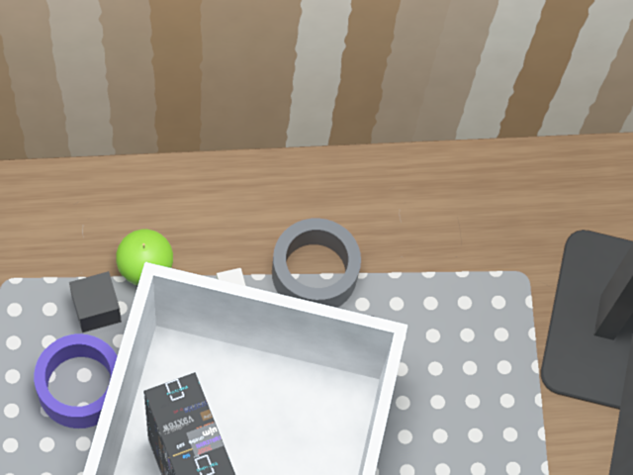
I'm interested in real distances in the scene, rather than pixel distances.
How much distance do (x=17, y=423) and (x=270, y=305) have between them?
34.4cm

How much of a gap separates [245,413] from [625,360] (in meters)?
0.465

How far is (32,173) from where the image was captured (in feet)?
6.901

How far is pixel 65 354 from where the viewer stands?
199.1cm

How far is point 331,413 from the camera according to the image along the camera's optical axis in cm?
200.3

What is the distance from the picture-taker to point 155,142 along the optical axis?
2.459 m

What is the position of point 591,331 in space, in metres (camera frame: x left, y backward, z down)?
(-0.336, -2.061, 0.114)

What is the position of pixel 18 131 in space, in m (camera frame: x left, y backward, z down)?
(0.422, -2.389, -0.150)

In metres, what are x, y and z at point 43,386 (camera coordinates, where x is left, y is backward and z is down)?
(0.315, -1.946, 0.172)

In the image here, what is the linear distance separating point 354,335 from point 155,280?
23.2cm

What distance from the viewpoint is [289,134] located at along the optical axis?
8.096 ft

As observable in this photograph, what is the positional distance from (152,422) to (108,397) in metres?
0.055

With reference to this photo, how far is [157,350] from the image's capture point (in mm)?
2019

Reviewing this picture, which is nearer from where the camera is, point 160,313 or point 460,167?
point 160,313

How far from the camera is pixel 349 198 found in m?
2.119

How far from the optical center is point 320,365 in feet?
6.645

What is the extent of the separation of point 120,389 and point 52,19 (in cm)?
53.6

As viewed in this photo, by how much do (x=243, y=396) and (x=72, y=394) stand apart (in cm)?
20.2

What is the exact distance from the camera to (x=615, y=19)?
87.80 inches
